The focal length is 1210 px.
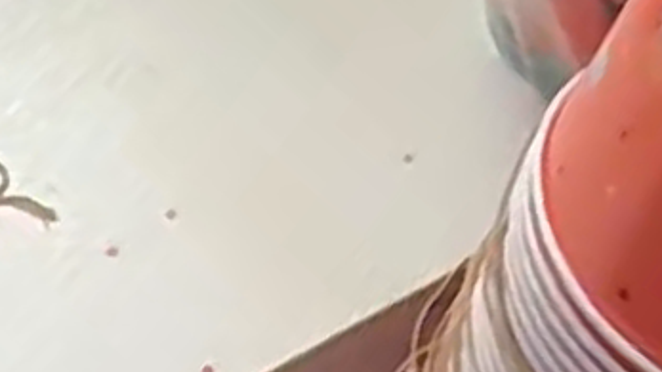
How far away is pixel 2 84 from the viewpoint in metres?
0.588

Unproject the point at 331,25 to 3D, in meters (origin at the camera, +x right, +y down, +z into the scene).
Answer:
(0.000, -0.083, 0.628)

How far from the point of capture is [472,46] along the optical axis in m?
0.634

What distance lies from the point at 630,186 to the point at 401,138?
0.834 feet

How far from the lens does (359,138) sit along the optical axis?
0.594 m

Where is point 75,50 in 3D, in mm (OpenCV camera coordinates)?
(-129, -68, 605)

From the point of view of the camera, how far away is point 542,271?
1.303ft

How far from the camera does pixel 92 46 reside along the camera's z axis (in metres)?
0.604

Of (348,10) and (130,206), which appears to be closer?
(130,206)

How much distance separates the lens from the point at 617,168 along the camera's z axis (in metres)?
0.356

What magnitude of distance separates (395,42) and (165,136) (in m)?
0.135

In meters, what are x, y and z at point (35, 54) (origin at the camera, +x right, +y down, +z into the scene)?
(-0.149, -0.066, 0.600)

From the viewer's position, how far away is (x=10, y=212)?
21.45 inches

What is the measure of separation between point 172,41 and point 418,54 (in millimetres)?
127

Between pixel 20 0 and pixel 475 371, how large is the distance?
0.319 metres

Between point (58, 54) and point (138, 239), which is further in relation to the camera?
point (58, 54)

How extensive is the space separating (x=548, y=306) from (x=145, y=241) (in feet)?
0.694

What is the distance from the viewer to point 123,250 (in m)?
0.537

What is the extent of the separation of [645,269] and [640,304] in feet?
0.036

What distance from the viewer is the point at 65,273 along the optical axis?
1.729ft
